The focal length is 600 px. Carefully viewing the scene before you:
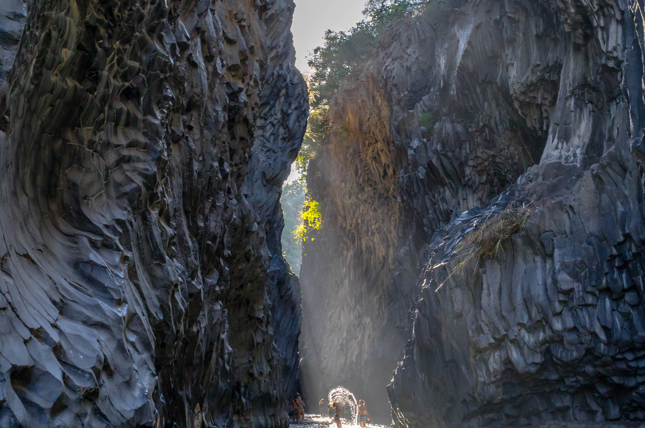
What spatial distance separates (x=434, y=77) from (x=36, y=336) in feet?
76.6

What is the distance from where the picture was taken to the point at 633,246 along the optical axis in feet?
46.0

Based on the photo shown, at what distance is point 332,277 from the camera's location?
129ft

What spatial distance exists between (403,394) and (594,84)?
36.1 ft

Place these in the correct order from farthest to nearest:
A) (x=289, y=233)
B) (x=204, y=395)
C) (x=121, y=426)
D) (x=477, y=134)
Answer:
(x=289, y=233), (x=477, y=134), (x=204, y=395), (x=121, y=426)

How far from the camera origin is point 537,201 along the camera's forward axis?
16.4 meters

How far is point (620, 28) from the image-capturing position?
564 inches

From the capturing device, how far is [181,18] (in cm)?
1208

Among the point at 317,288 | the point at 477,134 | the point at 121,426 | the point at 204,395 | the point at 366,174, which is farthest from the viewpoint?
the point at 317,288

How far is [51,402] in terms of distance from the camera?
5135mm

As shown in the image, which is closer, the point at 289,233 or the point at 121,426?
the point at 121,426

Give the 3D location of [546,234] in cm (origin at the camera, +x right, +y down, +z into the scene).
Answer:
(590, 55, 1550)

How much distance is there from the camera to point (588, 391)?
1483 centimetres

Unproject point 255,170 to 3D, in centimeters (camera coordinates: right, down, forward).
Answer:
(-251, -165, 2271)

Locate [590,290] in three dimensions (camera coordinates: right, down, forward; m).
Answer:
(6.61, 1.88, 14.47)

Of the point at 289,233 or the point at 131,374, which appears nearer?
the point at 131,374

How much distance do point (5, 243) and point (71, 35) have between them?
268 cm

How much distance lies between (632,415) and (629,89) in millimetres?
7741

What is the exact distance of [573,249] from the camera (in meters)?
15.0

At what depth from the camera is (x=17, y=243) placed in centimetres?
619

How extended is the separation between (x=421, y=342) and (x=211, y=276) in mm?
7263

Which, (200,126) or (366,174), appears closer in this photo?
(200,126)

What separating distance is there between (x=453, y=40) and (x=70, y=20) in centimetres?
2075
